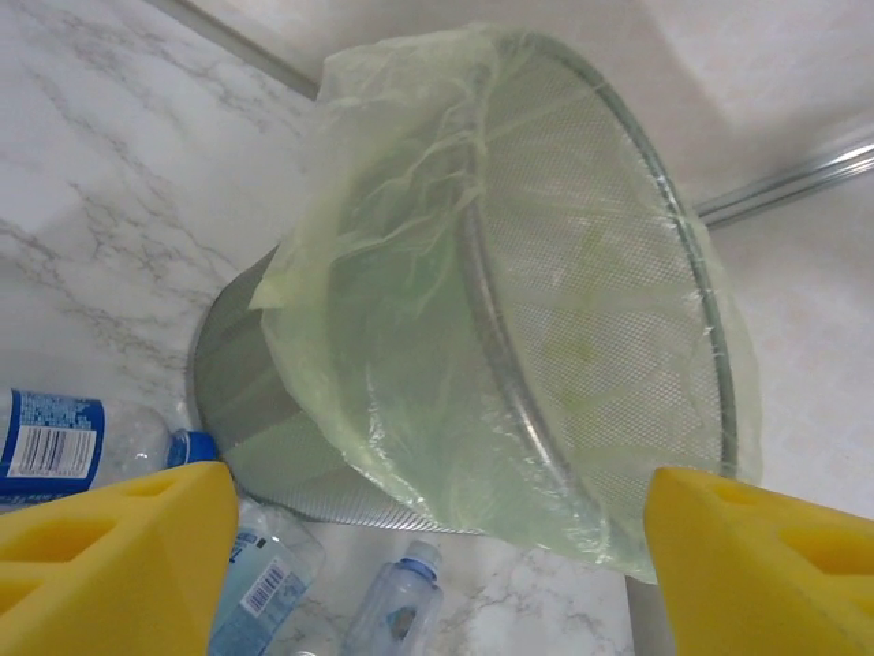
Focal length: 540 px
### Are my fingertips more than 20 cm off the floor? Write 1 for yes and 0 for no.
1

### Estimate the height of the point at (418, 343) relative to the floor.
It's 25.2 cm up.

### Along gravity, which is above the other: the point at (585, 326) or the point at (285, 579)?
It's the point at (585, 326).

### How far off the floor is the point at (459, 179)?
It's 28.2 cm up.

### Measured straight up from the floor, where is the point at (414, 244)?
Its height is 26.3 cm.

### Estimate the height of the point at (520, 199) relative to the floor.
It's 19.5 cm up.

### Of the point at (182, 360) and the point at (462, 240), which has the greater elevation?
The point at (462, 240) is higher.

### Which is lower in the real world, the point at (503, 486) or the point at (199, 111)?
The point at (199, 111) is lower.

